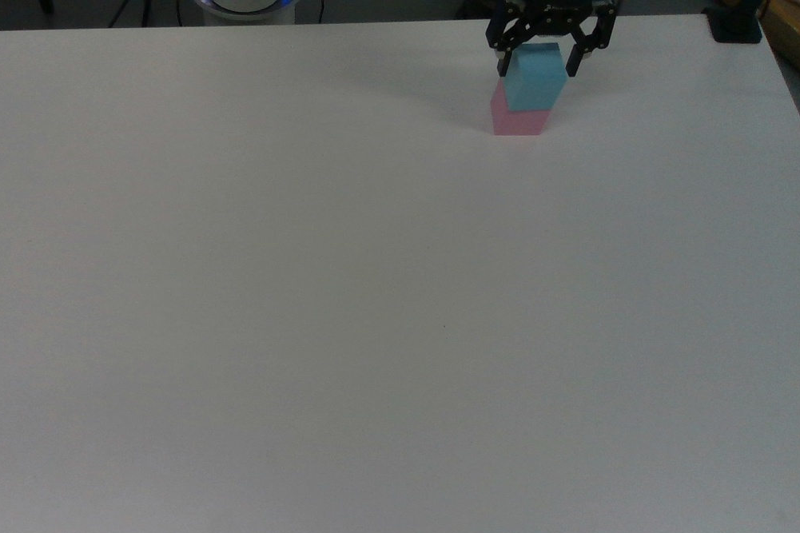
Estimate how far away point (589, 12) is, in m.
0.87
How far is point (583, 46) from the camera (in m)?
0.91
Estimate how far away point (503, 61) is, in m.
0.93
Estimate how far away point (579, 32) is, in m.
0.89
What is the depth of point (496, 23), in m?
0.89
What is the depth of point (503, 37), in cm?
89.3
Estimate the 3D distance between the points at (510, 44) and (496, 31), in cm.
2.8
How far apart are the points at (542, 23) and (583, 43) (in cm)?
7.3
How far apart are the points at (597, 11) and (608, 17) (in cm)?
1.6
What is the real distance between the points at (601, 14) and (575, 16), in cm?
3.5
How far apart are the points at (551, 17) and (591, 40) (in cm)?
8.1
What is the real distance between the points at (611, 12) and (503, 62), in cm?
13.7
